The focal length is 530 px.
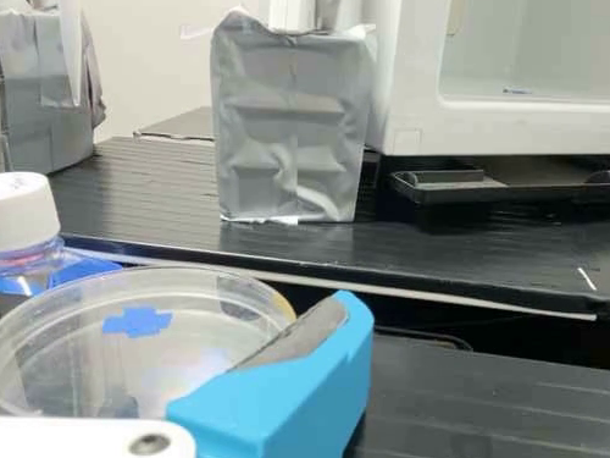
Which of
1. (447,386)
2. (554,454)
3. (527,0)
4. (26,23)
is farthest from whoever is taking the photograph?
(527,0)

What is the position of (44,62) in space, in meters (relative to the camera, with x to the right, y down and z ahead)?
(-0.191, -0.122, 0.407)

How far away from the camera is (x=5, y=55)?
0.368 m

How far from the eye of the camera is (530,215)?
37.8cm

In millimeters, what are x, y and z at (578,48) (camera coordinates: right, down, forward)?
(298, -197, 584)

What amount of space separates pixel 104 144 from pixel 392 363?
432 mm

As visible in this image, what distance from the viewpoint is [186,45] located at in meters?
1.147

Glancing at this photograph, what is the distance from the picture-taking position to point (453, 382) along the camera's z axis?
18.6 centimetres

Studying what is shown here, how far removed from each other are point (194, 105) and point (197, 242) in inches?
37.18

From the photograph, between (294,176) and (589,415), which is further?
(294,176)

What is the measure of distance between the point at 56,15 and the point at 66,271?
0.248m

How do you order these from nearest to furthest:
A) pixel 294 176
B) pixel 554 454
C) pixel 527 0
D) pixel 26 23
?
pixel 554 454 → pixel 294 176 → pixel 26 23 → pixel 527 0

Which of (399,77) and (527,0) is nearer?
(399,77)

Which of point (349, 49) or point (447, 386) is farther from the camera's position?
point (349, 49)

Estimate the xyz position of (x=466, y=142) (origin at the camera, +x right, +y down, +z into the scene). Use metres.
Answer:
(0.113, -0.060, 0.371)

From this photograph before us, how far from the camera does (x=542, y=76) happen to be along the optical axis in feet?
2.082

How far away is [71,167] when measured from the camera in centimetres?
45.0

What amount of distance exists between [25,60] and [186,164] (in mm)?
144

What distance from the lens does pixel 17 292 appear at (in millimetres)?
249

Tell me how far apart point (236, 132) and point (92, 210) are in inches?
4.46

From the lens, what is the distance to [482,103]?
0.369 metres

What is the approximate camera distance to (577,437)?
0.163 metres

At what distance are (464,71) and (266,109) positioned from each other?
16.97 inches
